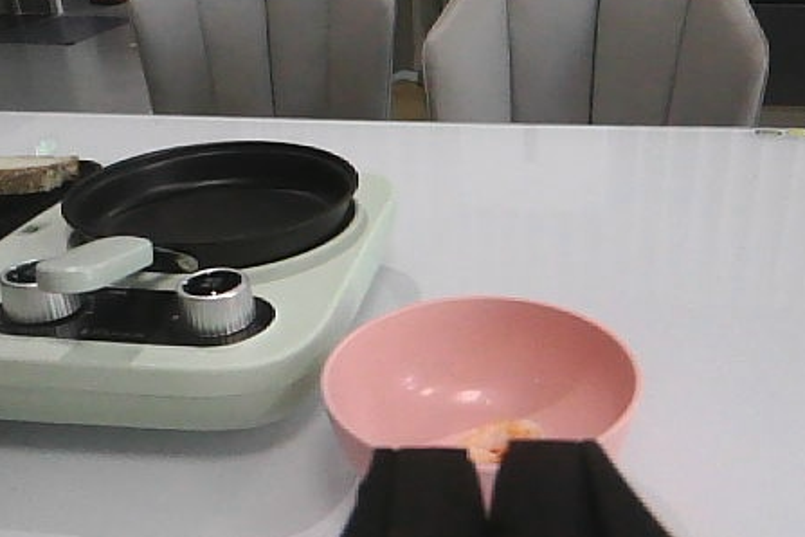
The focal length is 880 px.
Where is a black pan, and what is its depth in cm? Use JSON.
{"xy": [238, 204], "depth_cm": 55.3}
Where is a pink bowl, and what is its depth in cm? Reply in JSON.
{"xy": [429, 372], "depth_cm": 41.8}
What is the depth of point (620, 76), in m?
1.302
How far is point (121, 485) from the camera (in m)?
0.396
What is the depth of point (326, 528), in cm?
37.1
